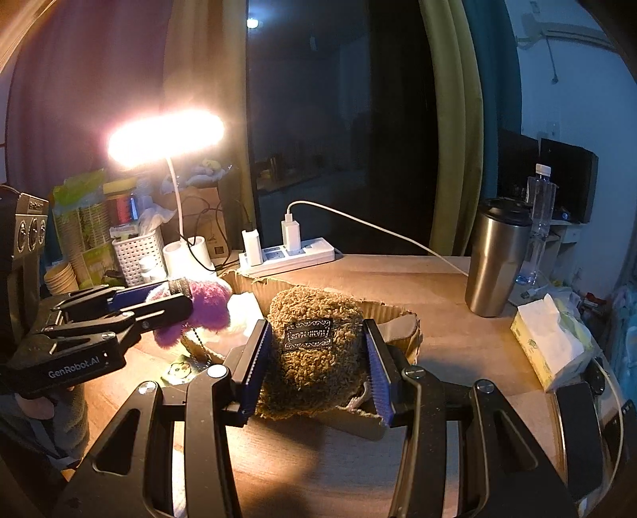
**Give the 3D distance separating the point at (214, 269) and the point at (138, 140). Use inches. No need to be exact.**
12 in.

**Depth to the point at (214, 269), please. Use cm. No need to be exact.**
47 cm.

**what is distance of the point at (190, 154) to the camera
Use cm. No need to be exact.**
49 cm.

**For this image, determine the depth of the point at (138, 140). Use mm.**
224 mm.

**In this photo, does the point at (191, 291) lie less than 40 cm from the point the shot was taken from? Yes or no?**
Yes.

